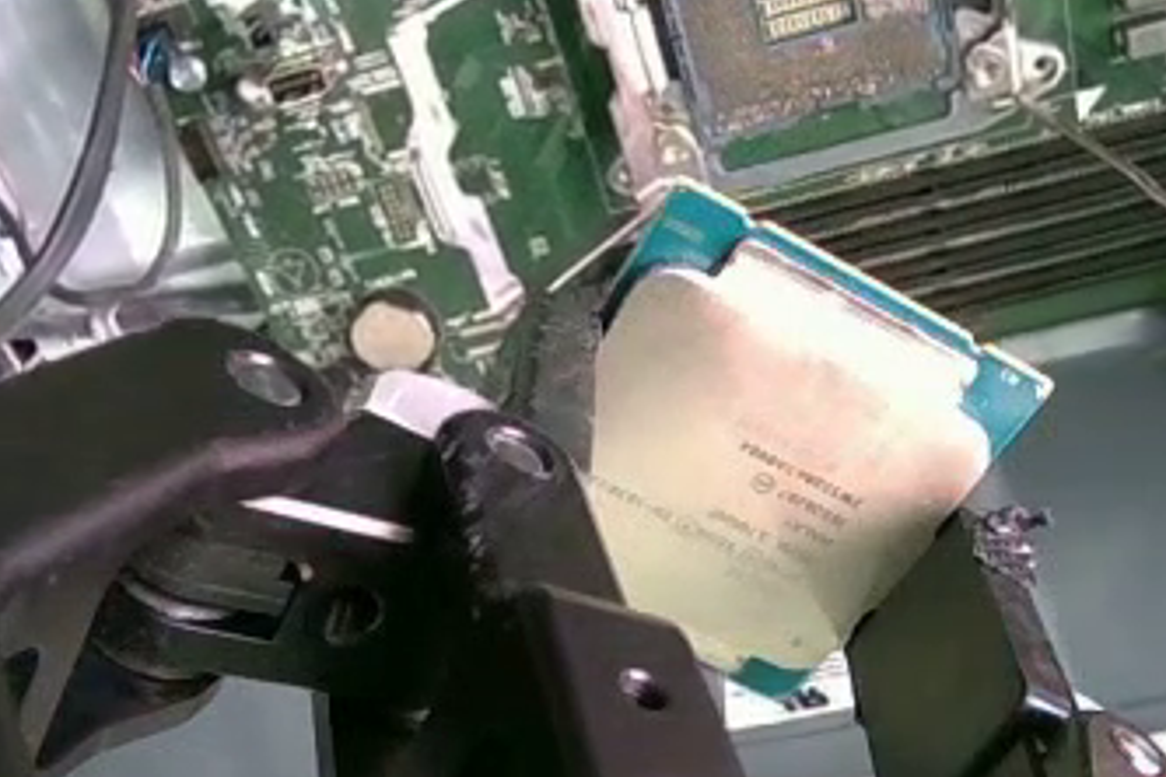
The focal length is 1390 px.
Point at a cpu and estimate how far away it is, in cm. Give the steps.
Position in the image: (789, 467)
Edge pixels: (595, 357), (926, 548)
Size in pixels = √((926 - 595)² + (548 - 357)²) = 382 px
True size ≈ 4.0 cm
Distance = focal length × true size / size in pixels = 1390 × 4.0 / 382 = 14.6 cm
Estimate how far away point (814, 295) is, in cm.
13.8
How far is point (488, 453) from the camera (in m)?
0.115
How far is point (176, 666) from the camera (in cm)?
10.9
